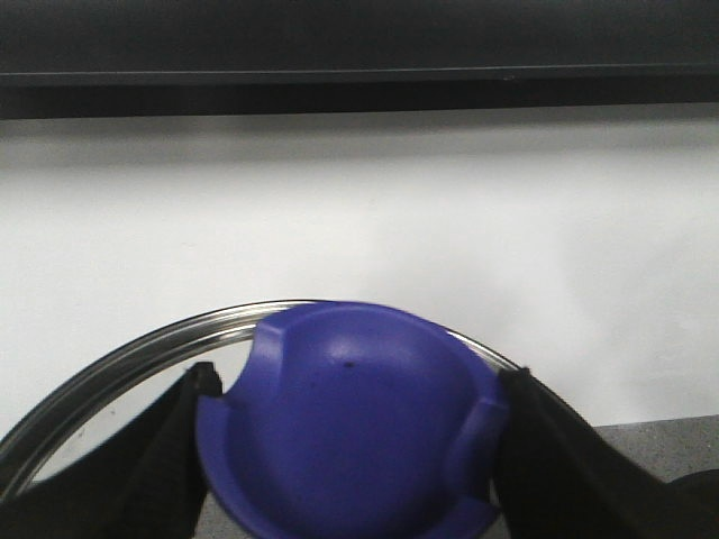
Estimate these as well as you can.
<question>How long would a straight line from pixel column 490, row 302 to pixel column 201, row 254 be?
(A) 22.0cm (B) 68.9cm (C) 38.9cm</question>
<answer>(A) 22.0cm</answer>
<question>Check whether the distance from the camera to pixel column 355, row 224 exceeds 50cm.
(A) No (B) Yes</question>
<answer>(A) No</answer>
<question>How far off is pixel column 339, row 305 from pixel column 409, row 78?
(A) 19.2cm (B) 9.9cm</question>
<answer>(A) 19.2cm</answer>
